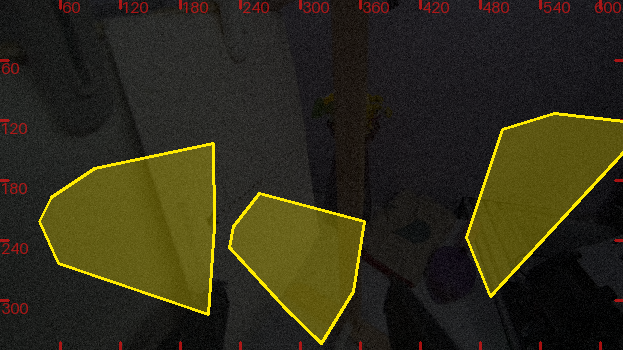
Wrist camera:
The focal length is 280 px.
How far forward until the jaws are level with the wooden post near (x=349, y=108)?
17.1 centimeters
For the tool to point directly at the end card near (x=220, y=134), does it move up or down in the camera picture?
up
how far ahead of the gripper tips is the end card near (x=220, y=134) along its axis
4.3 centimeters
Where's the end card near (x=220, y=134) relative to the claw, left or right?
left
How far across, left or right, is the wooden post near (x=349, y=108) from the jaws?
3.5 centimeters right
